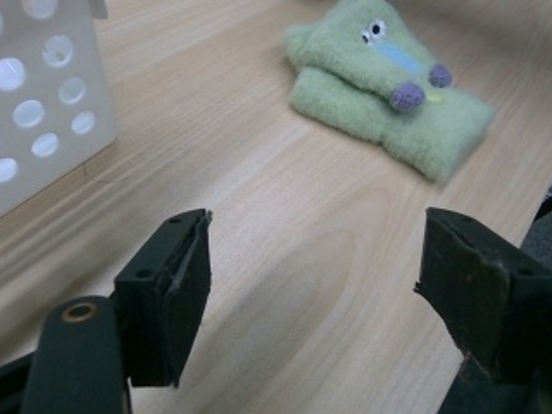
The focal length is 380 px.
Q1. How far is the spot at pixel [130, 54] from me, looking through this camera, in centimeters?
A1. ~19.1 cm

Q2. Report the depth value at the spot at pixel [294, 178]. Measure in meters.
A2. ~0.166 m

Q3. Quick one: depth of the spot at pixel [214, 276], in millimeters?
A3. ~138 mm

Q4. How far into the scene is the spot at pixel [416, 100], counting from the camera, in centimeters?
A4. ~17.0 cm

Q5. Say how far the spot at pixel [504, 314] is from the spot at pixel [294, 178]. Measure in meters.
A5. ~0.110 m

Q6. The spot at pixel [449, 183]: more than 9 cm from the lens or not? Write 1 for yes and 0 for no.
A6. 1

